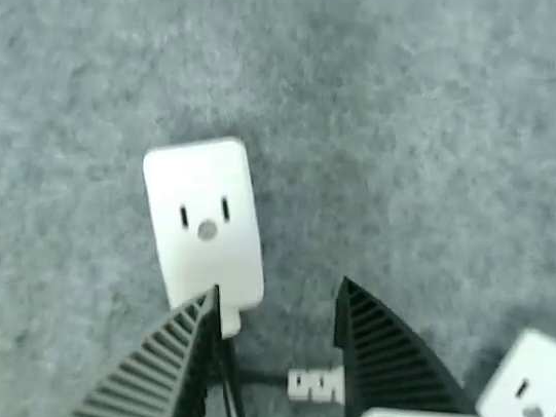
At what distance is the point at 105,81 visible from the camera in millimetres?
153

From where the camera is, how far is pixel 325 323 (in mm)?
157

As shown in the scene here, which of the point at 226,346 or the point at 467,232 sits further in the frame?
the point at 467,232

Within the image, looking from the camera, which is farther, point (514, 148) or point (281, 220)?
point (514, 148)

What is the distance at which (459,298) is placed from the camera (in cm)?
16.9

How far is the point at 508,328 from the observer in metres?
0.17

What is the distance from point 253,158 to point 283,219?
0.076ft

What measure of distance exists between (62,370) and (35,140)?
7.2 cm

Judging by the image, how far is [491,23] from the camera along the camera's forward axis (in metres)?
0.19

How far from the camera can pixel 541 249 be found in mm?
179

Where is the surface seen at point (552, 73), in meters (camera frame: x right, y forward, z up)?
(0.110, 0.190, 0.054)

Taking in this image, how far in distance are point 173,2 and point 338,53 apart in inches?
2.39

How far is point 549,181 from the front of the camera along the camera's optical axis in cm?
18.3

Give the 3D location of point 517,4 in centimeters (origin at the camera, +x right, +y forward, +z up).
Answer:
(9.6, 19.1, 8.2)

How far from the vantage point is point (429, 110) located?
0.578ft

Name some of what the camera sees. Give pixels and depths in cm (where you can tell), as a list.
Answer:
- thin black cord (235, 412)
- small white plug (314, 384): 15.0 cm
- white socket block (204, 222): 13.0 cm

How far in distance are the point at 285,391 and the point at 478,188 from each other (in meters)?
0.10

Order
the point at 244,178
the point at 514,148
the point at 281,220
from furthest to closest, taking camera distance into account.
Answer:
1. the point at 514,148
2. the point at 281,220
3. the point at 244,178
